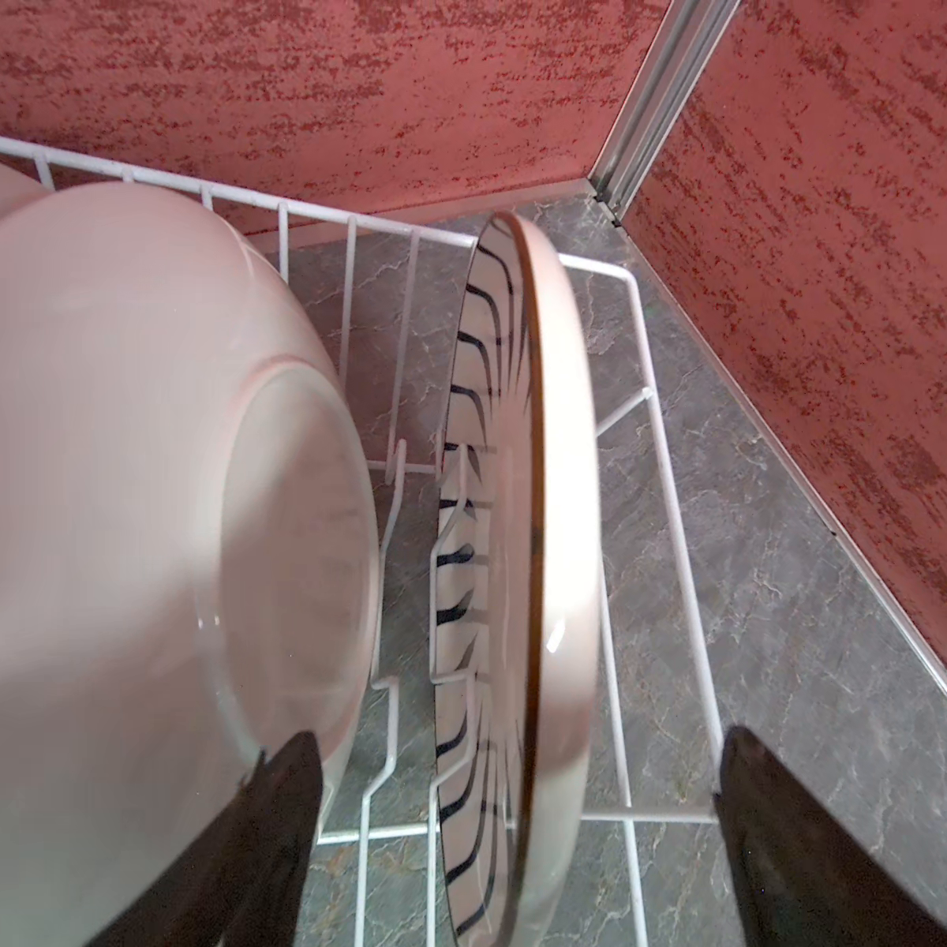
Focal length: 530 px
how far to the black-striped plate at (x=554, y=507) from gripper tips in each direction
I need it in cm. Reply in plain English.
In the tool frame, the black-striped plate at (x=554, y=507) is offset from the fingertips by 0.8cm to the right, 3.8cm up and 1.9cm forward.
